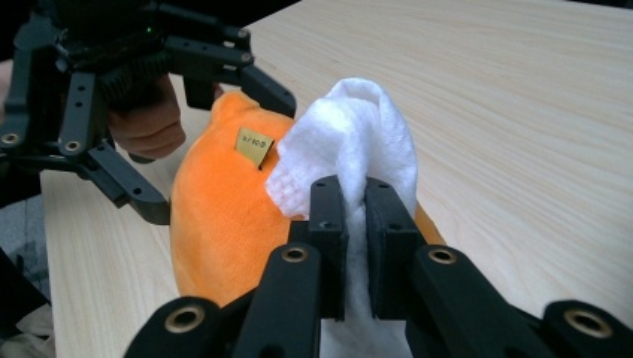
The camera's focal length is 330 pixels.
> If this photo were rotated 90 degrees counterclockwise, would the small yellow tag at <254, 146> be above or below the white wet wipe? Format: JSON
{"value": "below"}
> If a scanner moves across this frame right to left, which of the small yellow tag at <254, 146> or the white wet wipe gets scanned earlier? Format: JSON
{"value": "the white wet wipe"}
